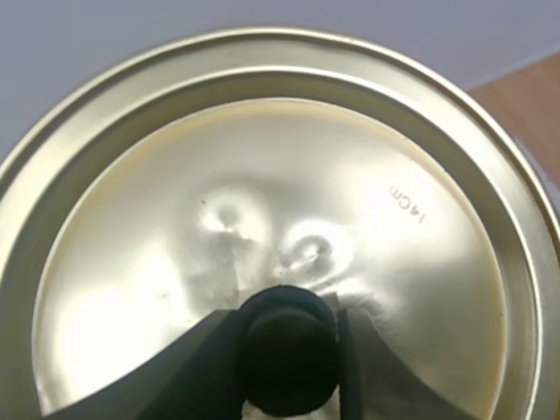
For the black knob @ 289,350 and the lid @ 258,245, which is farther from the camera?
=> lid
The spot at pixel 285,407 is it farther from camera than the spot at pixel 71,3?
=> no
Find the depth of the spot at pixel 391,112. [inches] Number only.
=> 5.7
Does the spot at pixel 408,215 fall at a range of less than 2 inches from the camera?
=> no
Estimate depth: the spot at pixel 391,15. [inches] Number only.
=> 11.1
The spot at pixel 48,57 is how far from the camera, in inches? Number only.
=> 8.6
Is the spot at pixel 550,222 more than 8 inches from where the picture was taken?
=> no
